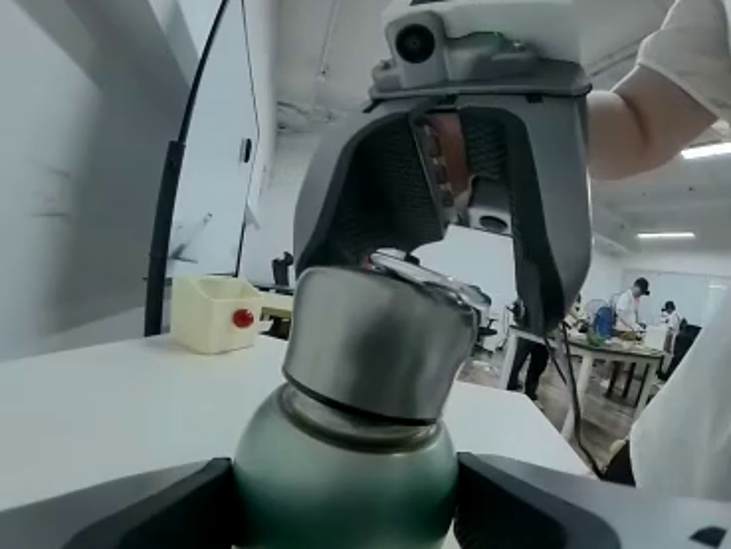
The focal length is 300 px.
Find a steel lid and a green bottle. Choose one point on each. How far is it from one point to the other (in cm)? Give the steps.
Steel lid: at (371, 329), depth ~ 7.5 cm
Green bottle: at (343, 546), depth ~ 7.3 cm
Gap in the image plane ~ 6.4 cm
Depth gap = 7.5 - 7.3 = 0.2 cm
Total distance = sqrt(gap in the image plane**2 + depth gap**2) = sqrt(6.4**2 + 0.2**2) = 6.4 cm
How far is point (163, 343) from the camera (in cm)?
42.0
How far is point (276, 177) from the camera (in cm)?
441.4
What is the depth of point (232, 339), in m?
0.443
